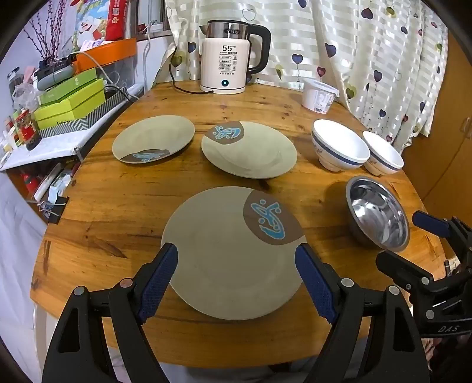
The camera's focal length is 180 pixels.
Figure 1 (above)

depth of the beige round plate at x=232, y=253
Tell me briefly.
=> That's 178 millimetres.
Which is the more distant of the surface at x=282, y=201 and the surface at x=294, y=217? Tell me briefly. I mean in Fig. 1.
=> The surface at x=282, y=201, by depth.
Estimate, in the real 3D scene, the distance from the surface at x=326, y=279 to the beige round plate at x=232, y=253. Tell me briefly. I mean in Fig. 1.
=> My estimate is 118 millimetres.
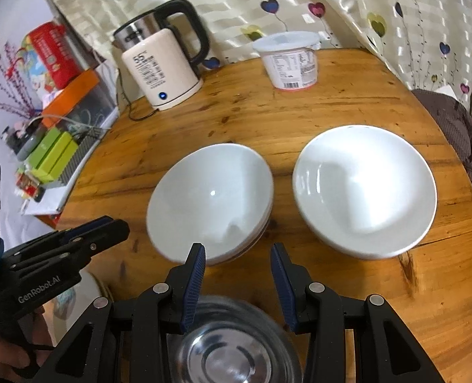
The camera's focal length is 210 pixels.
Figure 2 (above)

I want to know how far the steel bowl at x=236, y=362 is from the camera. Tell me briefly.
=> About 127 millimetres.
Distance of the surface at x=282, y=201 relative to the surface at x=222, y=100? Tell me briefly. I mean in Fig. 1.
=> About 345 millimetres.
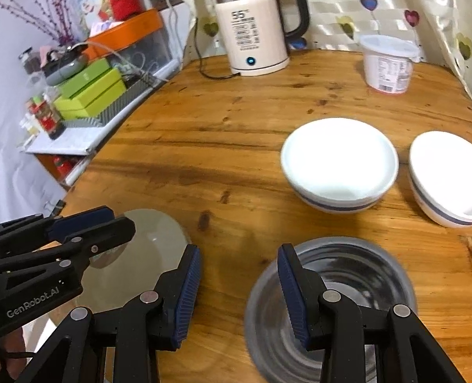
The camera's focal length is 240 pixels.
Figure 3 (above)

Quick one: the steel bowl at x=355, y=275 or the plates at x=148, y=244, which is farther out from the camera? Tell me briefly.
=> the plates
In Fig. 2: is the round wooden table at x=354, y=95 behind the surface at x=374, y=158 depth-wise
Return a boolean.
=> True
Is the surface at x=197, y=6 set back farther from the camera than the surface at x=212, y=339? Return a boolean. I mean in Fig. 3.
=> True
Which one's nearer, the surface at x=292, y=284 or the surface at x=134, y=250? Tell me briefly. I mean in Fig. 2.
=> That would be the surface at x=292, y=284.
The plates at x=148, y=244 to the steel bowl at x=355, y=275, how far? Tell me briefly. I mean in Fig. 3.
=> About 214 millimetres.
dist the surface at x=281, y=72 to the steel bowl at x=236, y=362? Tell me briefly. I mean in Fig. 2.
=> Approximately 379 millimetres.
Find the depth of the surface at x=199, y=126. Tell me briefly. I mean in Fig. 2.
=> Depth: 337 millimetres.
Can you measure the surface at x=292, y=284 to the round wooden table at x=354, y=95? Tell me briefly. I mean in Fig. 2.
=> The distance is about 312 millimetres.
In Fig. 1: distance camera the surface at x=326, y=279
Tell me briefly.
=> Around 71 millimetres.
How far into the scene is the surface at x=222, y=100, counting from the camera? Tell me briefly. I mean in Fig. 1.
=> That's 433 millimetres.
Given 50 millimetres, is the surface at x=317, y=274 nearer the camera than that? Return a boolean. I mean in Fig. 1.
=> False
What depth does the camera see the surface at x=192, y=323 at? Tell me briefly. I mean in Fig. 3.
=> Around 199 millimetres.
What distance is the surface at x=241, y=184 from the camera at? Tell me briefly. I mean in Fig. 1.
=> Estimated at 244 millimetres.
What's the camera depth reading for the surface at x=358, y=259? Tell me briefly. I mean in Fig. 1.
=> The depth is 183 millimetres.
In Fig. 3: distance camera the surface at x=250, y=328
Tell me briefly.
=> Roughly 152 millimetres from the viewpoint.
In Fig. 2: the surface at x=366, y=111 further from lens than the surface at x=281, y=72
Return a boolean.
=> False
